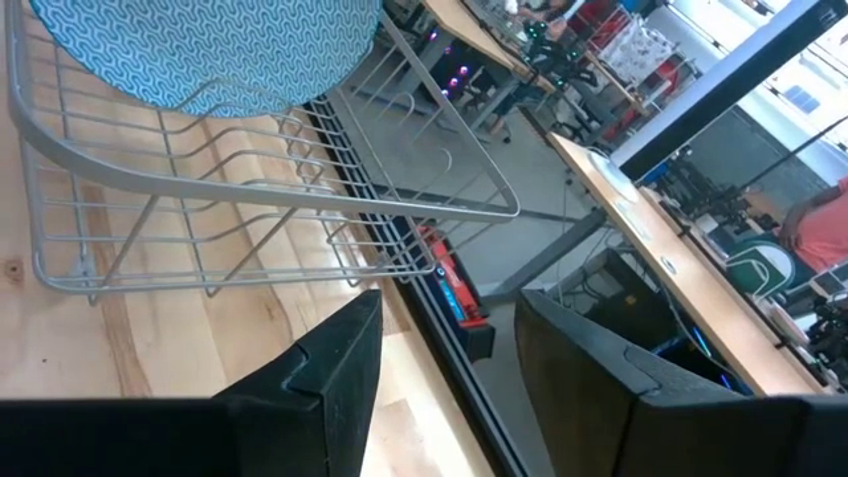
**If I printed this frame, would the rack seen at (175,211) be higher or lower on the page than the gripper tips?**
Higher

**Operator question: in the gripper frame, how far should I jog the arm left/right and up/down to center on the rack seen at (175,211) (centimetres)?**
Left 19.3 cm, then down 3.9 cm

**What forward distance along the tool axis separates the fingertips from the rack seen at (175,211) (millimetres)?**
208 mm

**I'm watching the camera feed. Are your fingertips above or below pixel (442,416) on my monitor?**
Above

